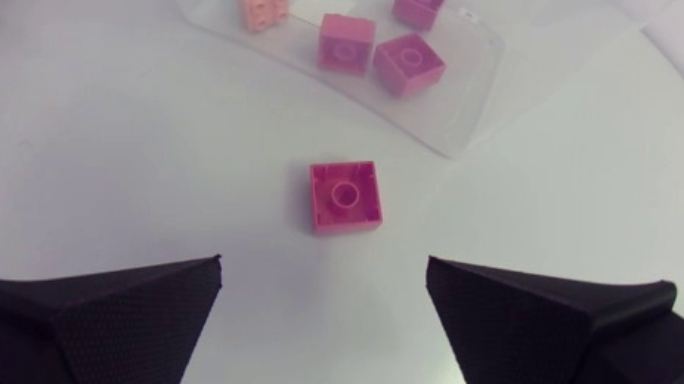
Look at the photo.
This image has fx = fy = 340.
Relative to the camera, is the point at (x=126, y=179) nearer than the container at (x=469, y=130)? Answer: yes
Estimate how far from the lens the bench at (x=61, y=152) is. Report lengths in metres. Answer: Somewhere near 0.171 m.
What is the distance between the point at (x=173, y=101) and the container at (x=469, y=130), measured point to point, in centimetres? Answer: The distance is about 19.1 cm.
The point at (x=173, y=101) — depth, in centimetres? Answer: About 19.1 cm.
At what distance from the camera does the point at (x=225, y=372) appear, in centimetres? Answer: 14.6 cm from the camera.
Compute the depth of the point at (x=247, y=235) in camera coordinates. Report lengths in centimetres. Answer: It's roughly 17.0 cm from the lens.
